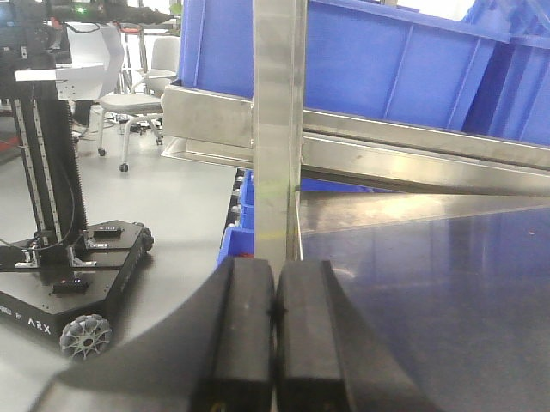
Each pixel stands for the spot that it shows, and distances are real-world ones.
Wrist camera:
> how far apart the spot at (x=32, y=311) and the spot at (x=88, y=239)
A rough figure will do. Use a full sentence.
The 3D distance between the spot at (x=32, y=311) and the spot at (x=88, y=239) comes to 34 centimetres.
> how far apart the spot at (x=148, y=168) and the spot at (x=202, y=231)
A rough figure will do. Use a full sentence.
The 3D distance between the spot at (x=148, y=168) and the spot at (x=202, y=231) comes to 99 centimetres.
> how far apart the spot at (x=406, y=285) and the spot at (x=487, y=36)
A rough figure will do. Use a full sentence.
The 3D distance between the spot at (x=406, y=285) and the spot at (x=487, y=36) comes to 42 centimetres.
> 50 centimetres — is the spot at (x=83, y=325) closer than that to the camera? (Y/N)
N
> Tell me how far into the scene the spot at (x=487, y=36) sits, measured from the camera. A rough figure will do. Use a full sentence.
In camera coordinates, the spot at (x=487, y=36) has a depth of 60 centimetres.
